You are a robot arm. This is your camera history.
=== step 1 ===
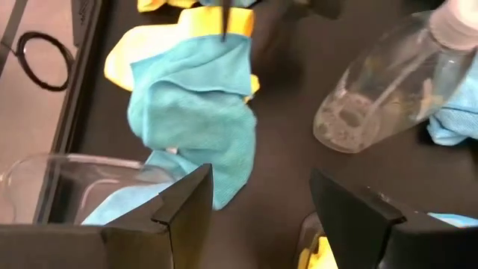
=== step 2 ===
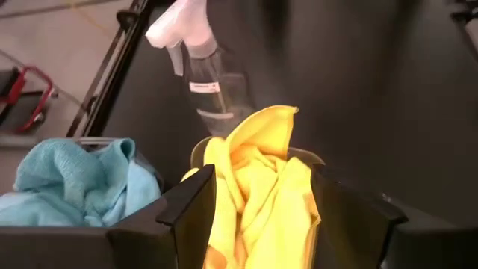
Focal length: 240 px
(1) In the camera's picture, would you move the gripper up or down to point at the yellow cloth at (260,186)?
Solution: down
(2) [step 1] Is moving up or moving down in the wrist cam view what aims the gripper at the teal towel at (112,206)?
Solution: down
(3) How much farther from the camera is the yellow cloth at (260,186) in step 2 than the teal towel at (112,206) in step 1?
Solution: 0.064 m
